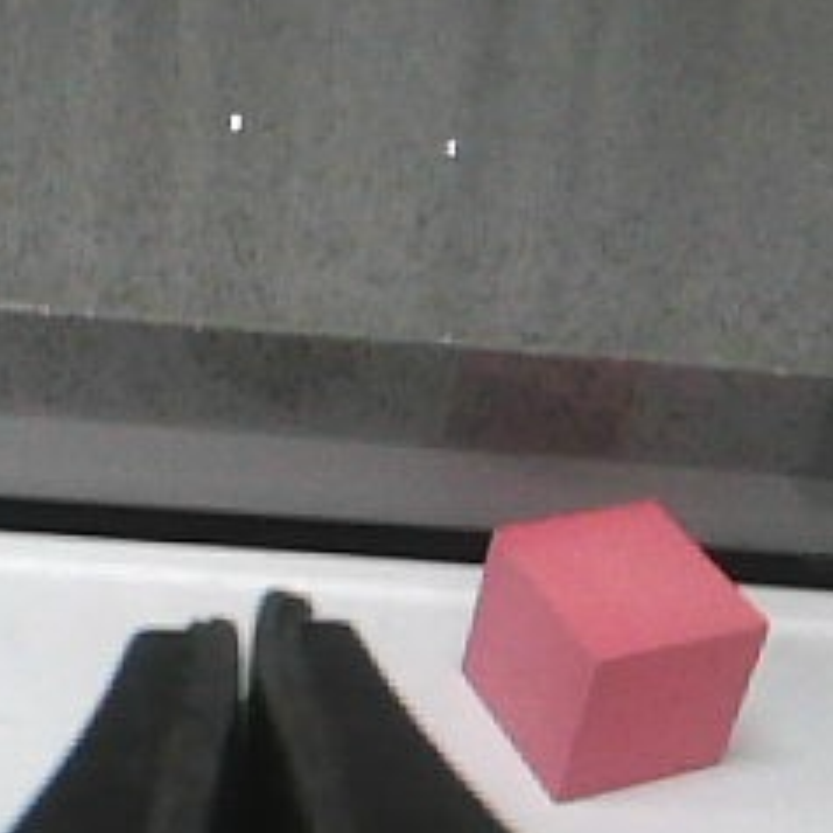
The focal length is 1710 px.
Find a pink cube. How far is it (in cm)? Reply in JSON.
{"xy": [614, 645], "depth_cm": 49.2}
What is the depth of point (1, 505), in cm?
60.5
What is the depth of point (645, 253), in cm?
61.9
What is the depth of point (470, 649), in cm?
55.6
